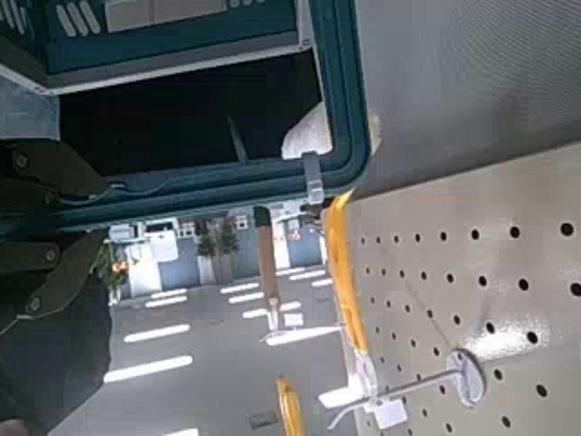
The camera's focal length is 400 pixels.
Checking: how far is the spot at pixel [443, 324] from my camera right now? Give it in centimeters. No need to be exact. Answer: It's roughly 28 centimeters from the lens.
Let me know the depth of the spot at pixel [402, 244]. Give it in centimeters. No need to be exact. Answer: About 32 centimeters.
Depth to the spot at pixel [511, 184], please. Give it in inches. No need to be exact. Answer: I'd estimate 9 inches.
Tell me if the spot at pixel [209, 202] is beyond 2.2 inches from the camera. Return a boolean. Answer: True
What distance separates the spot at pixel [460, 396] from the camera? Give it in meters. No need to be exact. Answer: Estimated at 0.27 meters.
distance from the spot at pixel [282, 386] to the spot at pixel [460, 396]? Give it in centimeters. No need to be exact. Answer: I get 19 centimeters.
